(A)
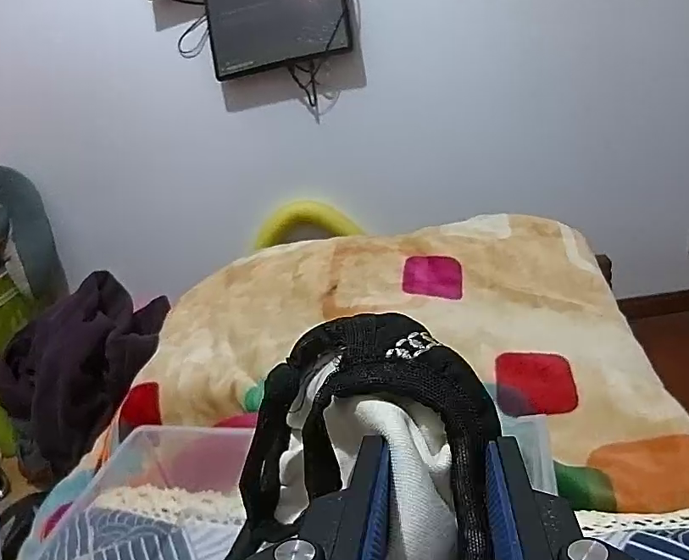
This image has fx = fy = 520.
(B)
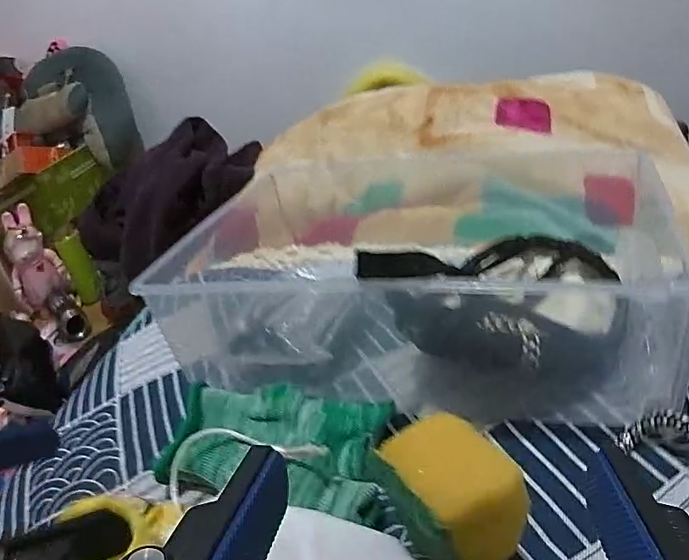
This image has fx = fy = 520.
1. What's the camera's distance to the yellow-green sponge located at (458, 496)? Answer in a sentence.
It's roughly 12.0 cm from the lens.
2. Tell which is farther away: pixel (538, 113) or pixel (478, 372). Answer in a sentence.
Pixel (538, 113) is more distant.
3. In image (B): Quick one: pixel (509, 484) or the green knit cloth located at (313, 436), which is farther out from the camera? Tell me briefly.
The green knit cloth located at (313, 436), by depth.
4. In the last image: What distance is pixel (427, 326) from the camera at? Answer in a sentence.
I'd estimate 19.3 cm.
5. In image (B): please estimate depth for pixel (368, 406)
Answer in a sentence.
It's roughly 22.3 cm from the lens.
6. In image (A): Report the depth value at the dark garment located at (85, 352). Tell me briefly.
About 71.2 cm.
